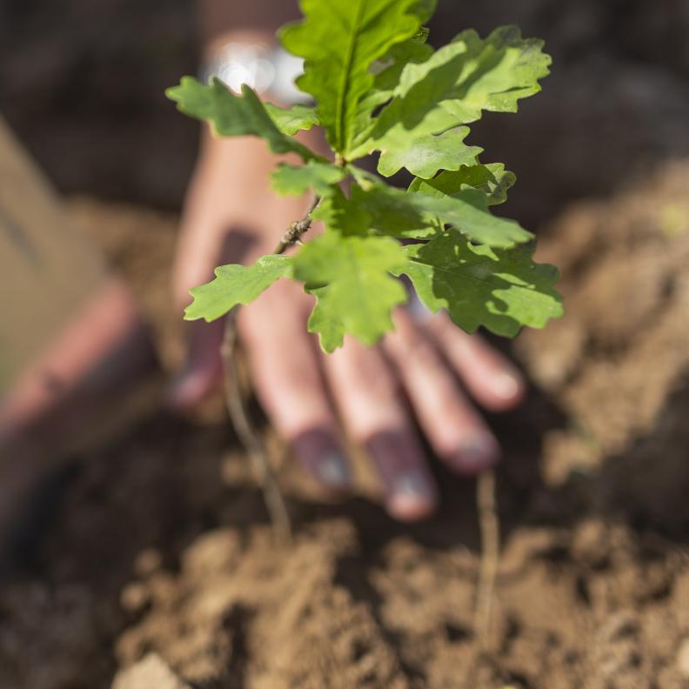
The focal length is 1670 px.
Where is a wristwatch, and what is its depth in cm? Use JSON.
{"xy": [257, 70], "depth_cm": 84.0}
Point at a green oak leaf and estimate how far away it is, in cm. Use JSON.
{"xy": [356, 26], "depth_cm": 52.8}
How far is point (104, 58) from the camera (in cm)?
105.0
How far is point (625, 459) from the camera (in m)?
0.749
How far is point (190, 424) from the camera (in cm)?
81.2
